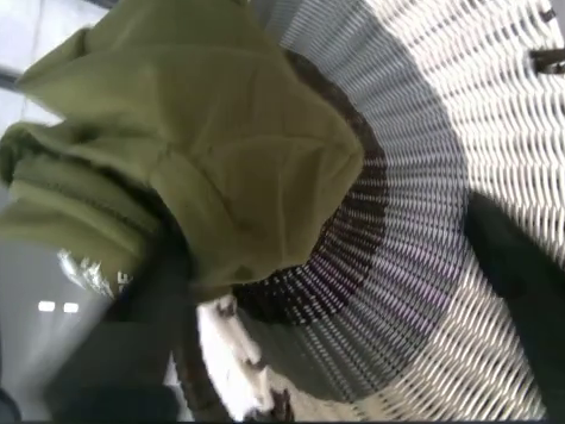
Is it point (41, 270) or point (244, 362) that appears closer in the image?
point (244, 362)

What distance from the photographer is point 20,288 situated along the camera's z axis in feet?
1.830

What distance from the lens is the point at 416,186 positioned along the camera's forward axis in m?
0.501

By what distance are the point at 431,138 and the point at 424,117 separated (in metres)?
0.028

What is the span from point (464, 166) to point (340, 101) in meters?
0.191

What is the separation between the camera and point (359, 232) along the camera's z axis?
0.604 meters

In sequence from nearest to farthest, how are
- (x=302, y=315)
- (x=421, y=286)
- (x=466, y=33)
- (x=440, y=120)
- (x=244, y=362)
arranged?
1. (x=244, y=362)
2. (x=466, y=33)
3. (x=440, y=120)
4. (x=421, y=286)
5. (x=302, y=315)

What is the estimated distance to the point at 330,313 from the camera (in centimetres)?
58.2

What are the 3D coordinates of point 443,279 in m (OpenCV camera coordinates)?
(0.198, 0.083, 0.463)

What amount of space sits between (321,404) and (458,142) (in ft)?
1.039

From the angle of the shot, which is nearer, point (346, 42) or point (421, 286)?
point (346, 42)

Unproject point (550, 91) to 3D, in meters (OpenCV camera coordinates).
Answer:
(0.207, -0.093, 0.283)

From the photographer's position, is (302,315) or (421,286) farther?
(302,315)

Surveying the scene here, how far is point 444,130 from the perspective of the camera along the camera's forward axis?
0.412m

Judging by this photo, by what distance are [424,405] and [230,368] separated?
12.10 inches

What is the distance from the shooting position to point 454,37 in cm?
32.2

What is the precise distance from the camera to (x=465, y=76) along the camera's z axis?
34.3 cm

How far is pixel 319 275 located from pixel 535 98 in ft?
1.295

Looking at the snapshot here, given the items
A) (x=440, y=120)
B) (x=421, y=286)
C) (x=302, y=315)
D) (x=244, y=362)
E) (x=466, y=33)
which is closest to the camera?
(x=244, y=362)

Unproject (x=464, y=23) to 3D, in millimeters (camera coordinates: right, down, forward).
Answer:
(149, -155, 306)

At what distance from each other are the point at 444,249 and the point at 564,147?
19.9 centimetres

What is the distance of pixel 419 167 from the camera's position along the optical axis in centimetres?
48.5

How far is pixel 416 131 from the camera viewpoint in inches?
17.79
